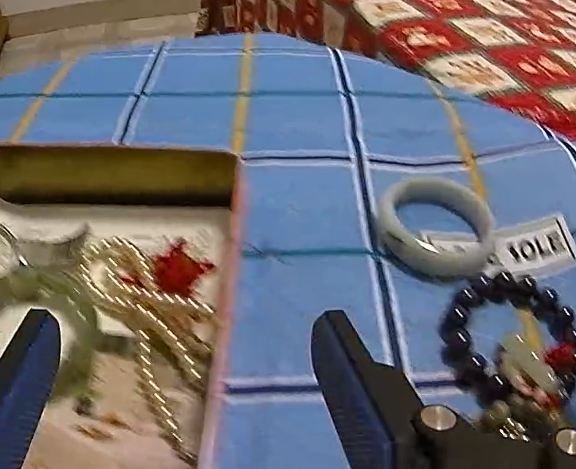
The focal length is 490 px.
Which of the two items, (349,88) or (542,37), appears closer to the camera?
(349,88)

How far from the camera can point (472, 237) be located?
0.276 metres

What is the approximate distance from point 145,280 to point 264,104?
0.177 m

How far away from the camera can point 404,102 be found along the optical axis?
360 millimetres

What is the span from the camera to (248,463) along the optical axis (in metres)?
0.176

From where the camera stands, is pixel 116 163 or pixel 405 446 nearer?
pixel 405 446

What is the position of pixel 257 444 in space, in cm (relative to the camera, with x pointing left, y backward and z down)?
(0.9, -18.2, 8.3)

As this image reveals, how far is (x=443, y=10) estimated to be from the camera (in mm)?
592

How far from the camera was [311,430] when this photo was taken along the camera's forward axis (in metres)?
0.188

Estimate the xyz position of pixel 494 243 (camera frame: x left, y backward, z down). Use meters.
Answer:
(-0.119, -0.265, 0.007)

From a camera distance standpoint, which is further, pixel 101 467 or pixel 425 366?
pixel 425 366

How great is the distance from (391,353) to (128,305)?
12.3 centimetres

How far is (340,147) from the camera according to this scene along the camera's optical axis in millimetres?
320

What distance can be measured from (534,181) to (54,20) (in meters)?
2.242

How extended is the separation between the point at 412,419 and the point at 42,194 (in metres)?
0.248

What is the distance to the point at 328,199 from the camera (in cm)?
28.8

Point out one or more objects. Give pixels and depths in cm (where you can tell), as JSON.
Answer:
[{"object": "open tin", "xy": [115, 157], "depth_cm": 24.4}, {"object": "dark blue bead bracelet", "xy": [510, 329]}, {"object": "green bangle", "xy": [84, 336]}, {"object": "pearl necklace", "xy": [159, 329]}, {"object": "pale bangle", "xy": [438, 229]}]

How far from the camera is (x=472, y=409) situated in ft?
0.649
